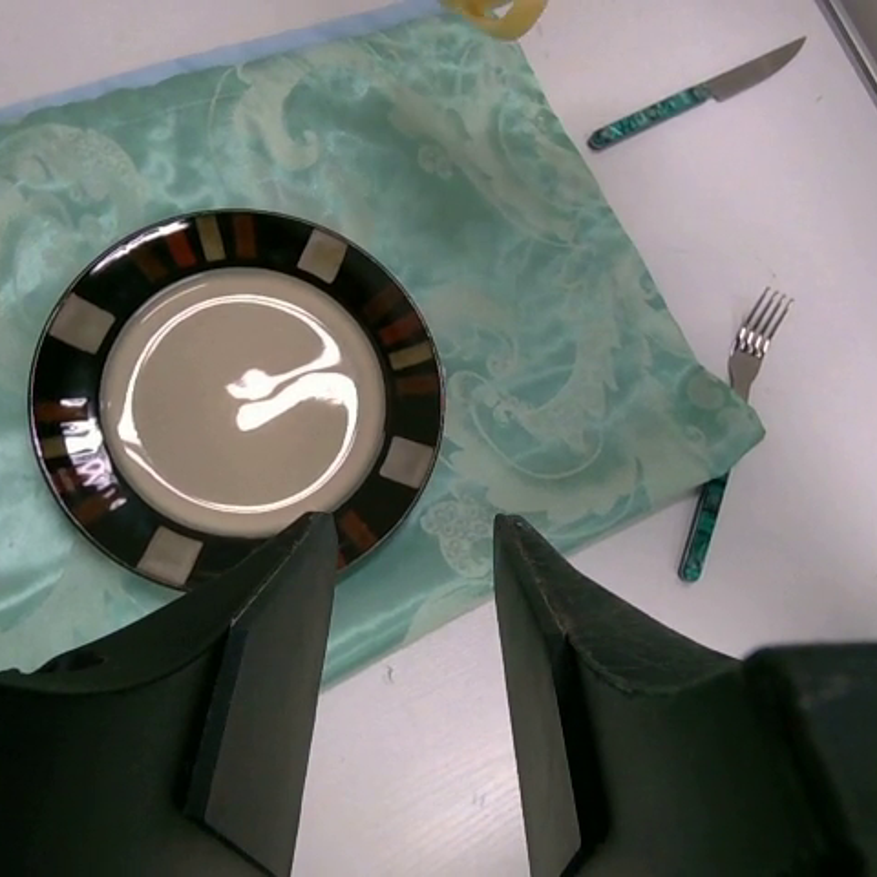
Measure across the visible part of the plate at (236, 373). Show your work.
Actual span ≈ 22.3 cm
Edges: (31, 423), (440, 367)
Span in the image = √((440 − 31)² + (423 − 367)²) = 413 px
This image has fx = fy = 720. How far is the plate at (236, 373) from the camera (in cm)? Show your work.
Depth = focal length × actual span ÷ span in the image = 720 × 22.3 ÷ 413 = 38.9 cm
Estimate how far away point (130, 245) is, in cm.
40.0
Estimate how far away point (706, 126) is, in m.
0.539
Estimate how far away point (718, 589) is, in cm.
46.1
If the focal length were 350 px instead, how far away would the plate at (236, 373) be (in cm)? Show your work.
Depth = focal length × actual span ÷ span in the image = 350 × 22.3 ÷ 413 = 18.9 cm
